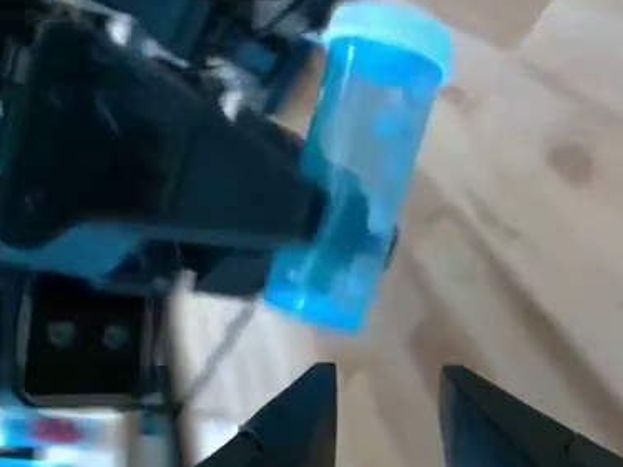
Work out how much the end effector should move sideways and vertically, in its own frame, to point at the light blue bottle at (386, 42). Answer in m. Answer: Left: 0.002m and up: 0.067m
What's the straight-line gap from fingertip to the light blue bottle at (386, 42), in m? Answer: Approximately 0.071m
